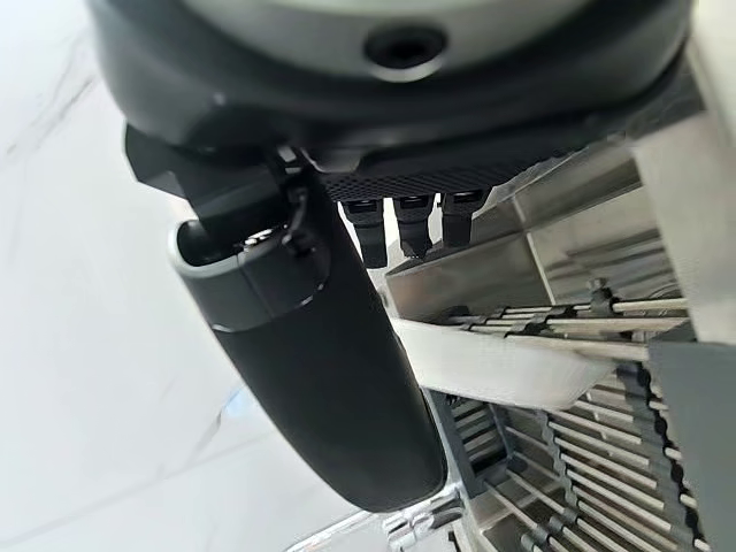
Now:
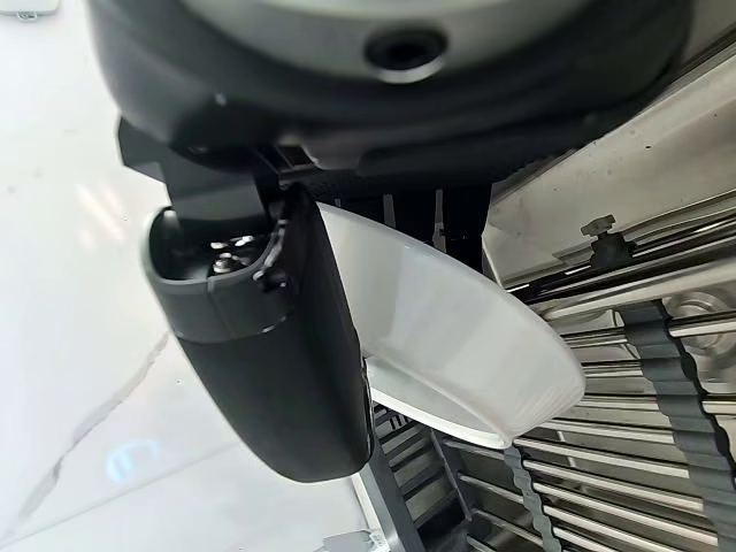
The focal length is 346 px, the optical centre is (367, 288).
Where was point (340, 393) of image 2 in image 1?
on the gripper
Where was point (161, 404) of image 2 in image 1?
hidden
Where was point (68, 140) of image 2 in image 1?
hidden
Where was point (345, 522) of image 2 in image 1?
hidden
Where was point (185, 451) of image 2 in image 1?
hidden
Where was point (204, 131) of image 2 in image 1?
on the gripper
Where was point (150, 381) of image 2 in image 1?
hidden
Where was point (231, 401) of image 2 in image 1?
on the gripper
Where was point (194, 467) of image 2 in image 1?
hidden
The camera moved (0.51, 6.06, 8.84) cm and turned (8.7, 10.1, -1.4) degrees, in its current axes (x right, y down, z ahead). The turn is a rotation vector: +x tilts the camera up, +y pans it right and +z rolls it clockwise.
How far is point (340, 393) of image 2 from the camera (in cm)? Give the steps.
Match in image 1: it moves with the camera, so can't triangulate
Estimated depth ≈ 6.9 cm
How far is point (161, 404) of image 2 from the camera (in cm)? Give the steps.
Match in image 1: hidden, so can't triangulate
Estimated depth ≈ 35.5 cm
